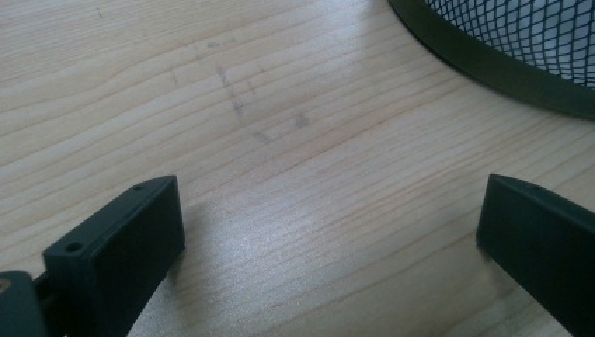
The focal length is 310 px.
The distance from the camera to the surface at (309,141) exceeds that to the surface at (62,268) by 2.7 inches.
From the surface at (62,268) to the surface at (309,141) it is 3.5 inches.
The estimated depth of the surface at (243,187) from the camera is 4.5 inches.
